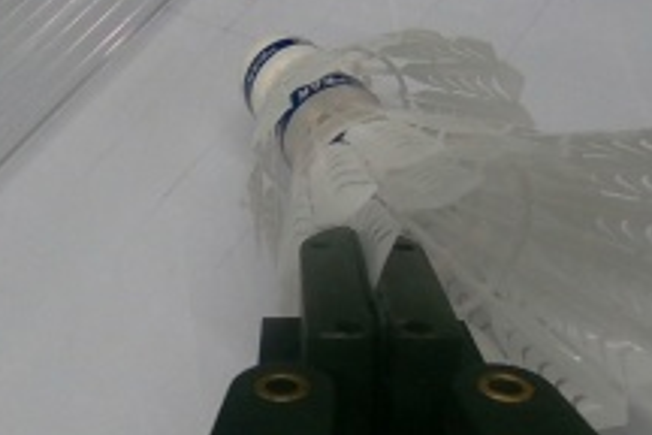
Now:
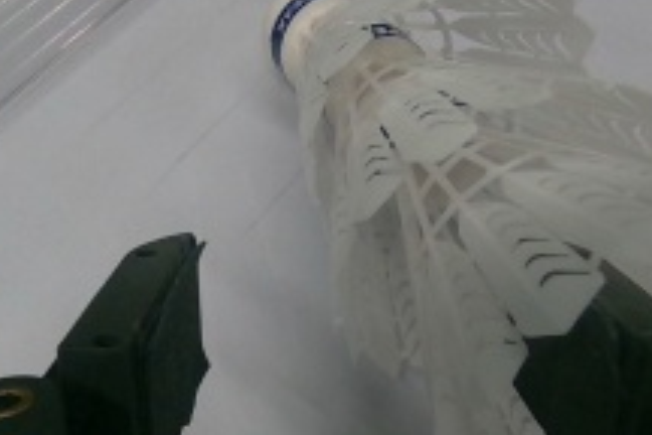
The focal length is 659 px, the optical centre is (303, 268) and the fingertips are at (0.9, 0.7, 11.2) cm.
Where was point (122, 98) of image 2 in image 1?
[117, 139]
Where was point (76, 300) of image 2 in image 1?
[78, 329]
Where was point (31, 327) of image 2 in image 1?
[40, 355]
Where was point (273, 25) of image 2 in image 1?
[245, 74]
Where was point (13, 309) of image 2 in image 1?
[24, 339]
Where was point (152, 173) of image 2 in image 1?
[142, 209]
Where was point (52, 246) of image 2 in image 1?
[57, 280]
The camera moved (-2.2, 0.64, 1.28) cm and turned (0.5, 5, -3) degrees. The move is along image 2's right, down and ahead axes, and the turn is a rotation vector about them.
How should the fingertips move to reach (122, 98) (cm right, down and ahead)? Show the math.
Same point in image 1: (117, 139)
Lens distortion: small
Corrected for the turn = (117, 139) rotated by (-0.5, -5, 3) degrees = (61, 130)
Shift in x = 61 − 122 = -61 px
Pixels from centre = 61 − 303 = -242 px
Depth = (focal length × move right − pixels from centre × move ahead) / shift = (659 × (-2.2) − (-242) × 1.28) / (-61) = (-1449.8 − (-309.76)) / (-61) = -1140.04 / (-61) = 18.7 cm
Right of the camera = (x − centre x) × depth / focal length = (122 − 303) × 18.7 / 659 = -5.1 cm
Down from the camera = (y − centre y) × depth / focal length = (98 − 268) × 18.7 / 659 = -4.8 cm
Offset = (right, down, depth) − fingertips = (-5.1, -4.8, 18.7) − (0.9, 0.7, 11.2) = (-6.0, -5.5, 7.5) cm
Is that point where the fingertips would close? no
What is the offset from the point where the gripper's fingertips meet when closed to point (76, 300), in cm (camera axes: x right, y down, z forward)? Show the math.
Same point in image 1: (78, 329)
Lens distortion: small
Corrected for the turn = (78, 329) rotated by (-0.5, -5, 3) degrees = (8, 323)
Shift in x = 8 − 76 = -68 px
Pixels from centre = 8 − 303 = -295 px
Depth = (focal length × move right − pixels from centre × move ahead) / shift = (659 × (-2.2) − (-295) × 1.28) / (-68) = (-1449.8 − (-377.6)) / (-68) = -1072.2 / (-68) = 15.8 cm
Right of the camera = (x − centre x) × depth / focal length = (76 − 303) × 15.8 / 659 = -5.4 cm
Down from the camera = (y − centre y) × depth / focal length = (300 − 268) × 15.8 / 659 = 0.8 cm
Offset = (right, down, depth) − fingertips = (-5.4, 0.8, 15.8) − (0.9, 0.7, 11.2) = (-6.3, 0.1, 4.6) cm
Is that point where the fingertips would close? no
